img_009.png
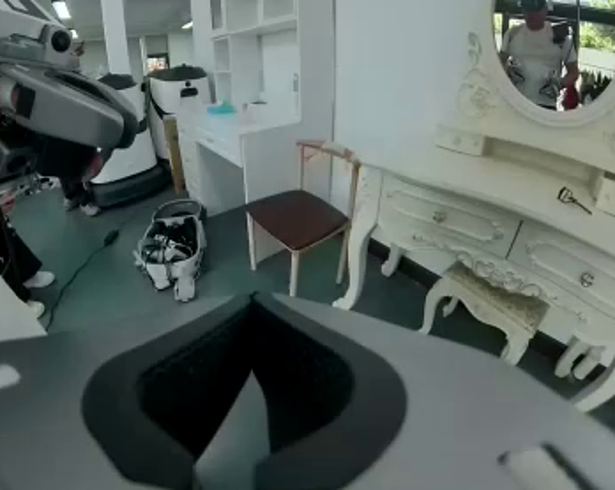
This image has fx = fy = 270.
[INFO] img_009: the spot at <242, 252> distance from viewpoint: 163 cm
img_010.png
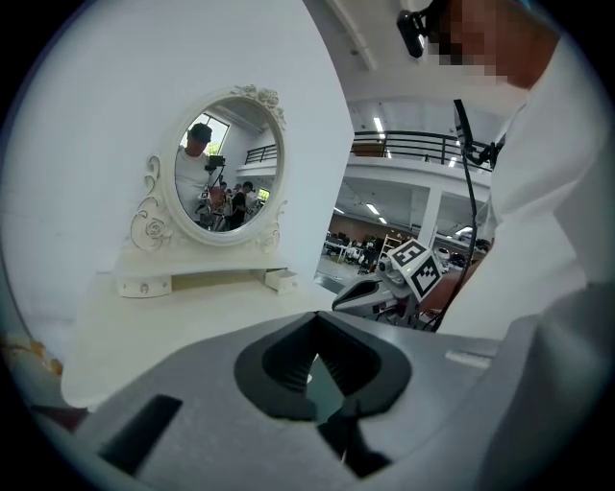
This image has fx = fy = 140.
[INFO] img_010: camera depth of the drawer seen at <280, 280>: 65 cm
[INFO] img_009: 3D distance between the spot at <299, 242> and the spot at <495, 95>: 94 cm
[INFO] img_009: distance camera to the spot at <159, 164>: 206 cm
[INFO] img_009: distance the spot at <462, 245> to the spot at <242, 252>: 120 cm
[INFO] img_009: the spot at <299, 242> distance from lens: 110 cm
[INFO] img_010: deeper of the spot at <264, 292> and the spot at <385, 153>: the spot at <385, 153>
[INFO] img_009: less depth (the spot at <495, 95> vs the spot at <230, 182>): the spot at <495, 95>
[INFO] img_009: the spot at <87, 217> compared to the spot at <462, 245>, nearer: the spot at <462, 245>
